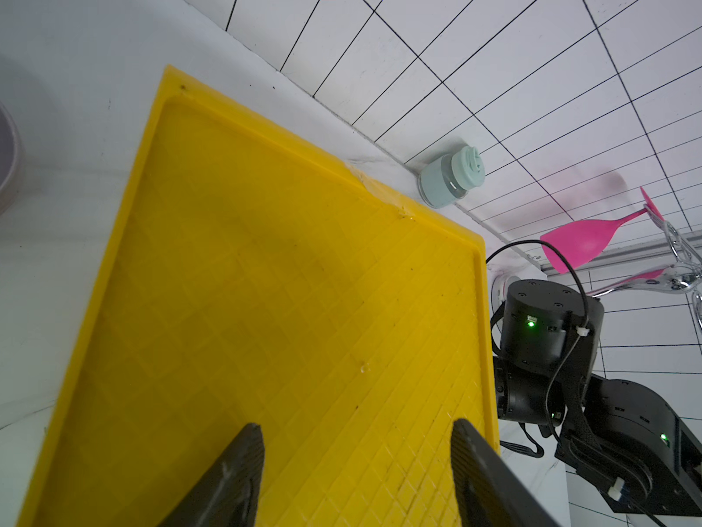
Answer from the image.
The picture puts the surface at column 189, row 478 at a depth of 0.086m.
From where the picture was taken, the surface at column 2, row 33 is about 0.246m away.
The picture puts the surface at column 348, row 471 at a depth of 0.118m.
Ranking the surface at column 282, row 409 and the surface at column 670, row 201 by depth, the farther comes out as the surface at column 670, row 201.
Between the surface at column 189, row 478 and the surface at column 129, row 482, the distance is 0.015m.
The distance between the lens and the surface at column 239, row 328 is 0.104m.
